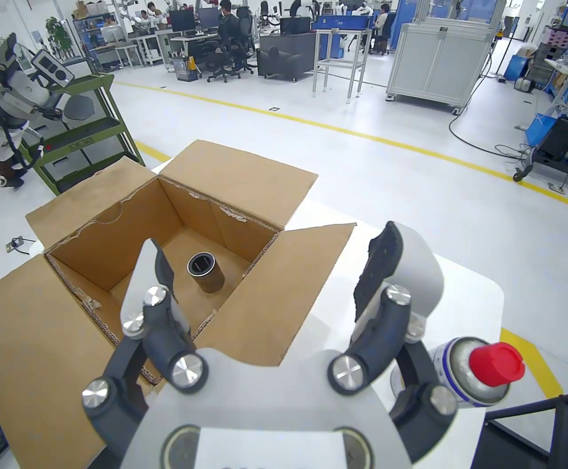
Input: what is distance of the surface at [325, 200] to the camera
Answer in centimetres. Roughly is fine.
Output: 152 centimetres
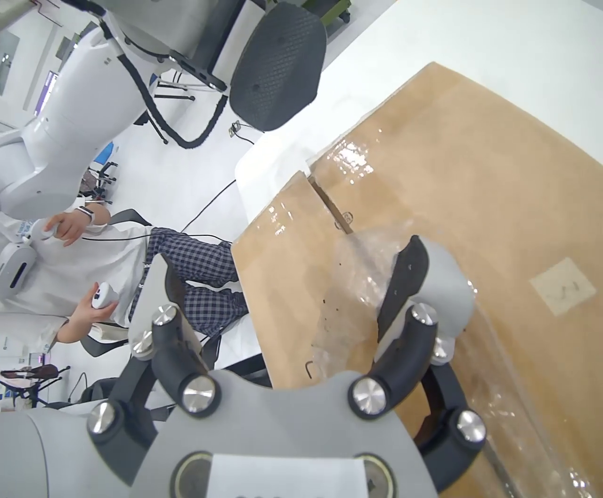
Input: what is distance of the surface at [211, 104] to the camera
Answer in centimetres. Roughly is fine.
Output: 208 centimetres
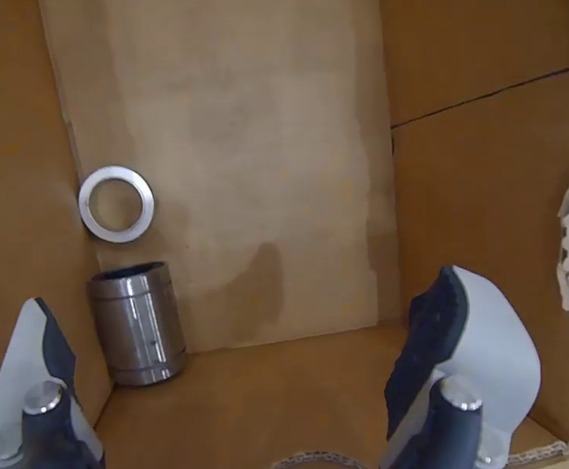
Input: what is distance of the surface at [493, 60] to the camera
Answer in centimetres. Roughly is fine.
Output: 17 centimetres
